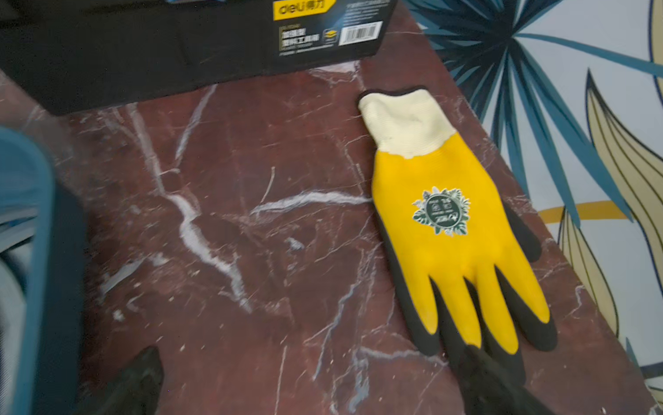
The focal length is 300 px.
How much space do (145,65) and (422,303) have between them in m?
0.28

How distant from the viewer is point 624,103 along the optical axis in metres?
0.25

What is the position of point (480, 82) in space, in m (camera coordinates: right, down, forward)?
(0.178, -0.142, 0.369)

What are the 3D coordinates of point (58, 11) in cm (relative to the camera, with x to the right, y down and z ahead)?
(-17.7, -11.8, 17.3)

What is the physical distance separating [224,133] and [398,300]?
0.21m

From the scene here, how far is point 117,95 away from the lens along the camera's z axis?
0.25 metres

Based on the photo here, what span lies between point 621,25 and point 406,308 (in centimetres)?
25.6

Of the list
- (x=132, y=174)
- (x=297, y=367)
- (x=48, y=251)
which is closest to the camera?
(x=48, y=251)

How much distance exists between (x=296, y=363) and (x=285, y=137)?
180 mm

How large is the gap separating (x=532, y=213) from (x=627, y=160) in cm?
7.5

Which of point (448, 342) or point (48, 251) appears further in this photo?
point (448, 342)

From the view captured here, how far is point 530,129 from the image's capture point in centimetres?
32.9

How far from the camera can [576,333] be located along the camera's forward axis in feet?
0.86

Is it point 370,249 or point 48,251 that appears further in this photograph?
point 370,249

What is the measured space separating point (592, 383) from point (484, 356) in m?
0.23

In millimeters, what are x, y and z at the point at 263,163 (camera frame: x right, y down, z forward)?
(-64, -39, 270)

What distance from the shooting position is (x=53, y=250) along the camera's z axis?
15.7cm

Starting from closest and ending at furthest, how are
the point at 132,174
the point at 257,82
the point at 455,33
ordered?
the point at 132,174 < the point at 257,82 < the point at 455,33

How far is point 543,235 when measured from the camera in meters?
0.29

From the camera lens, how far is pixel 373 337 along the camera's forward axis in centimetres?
23.5

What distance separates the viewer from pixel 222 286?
228 mm

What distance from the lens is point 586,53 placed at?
0.861ft

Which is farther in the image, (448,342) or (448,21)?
(448,21)
